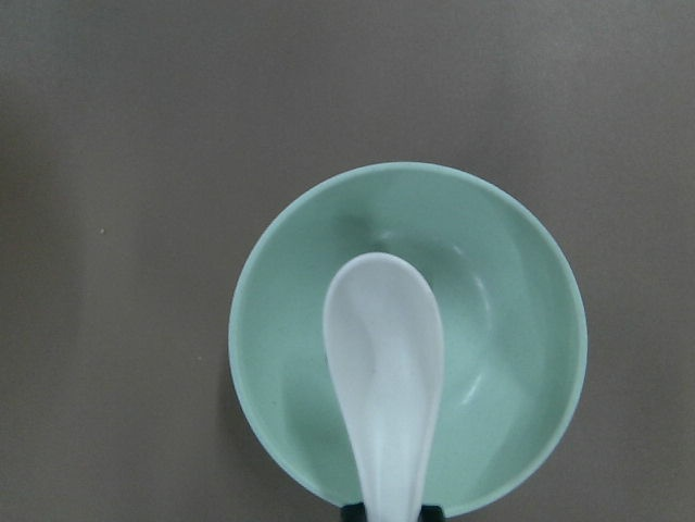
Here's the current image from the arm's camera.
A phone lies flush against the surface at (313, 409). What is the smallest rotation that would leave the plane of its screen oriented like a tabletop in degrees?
about 53°

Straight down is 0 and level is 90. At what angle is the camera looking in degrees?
about 7°

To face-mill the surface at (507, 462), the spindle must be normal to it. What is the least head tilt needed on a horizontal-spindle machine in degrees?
about 12°

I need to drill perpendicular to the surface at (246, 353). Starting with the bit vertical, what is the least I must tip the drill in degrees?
about 76°

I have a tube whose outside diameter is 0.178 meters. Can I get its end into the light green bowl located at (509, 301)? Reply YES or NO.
NO

